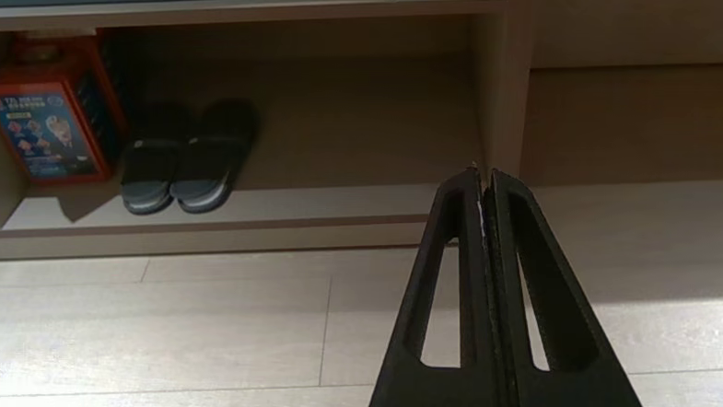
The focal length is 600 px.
Question: camera distance: the point at (682, 307) less than the point at (632, 10)? Reply YES or NO.
Answer: YES

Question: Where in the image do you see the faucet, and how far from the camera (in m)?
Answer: I can't spot any faucet.

Question: What is the distance between the camera and the point at (693, 101) (m)? Round it.
Answer: The camera is 1.19 metres from the point at (693, 101).

Question: Tell me the distance from the viewpoint to the pale base board at (318, 203). Report lengths in m. Round it.
Answer: 0.99 metres, roughly.

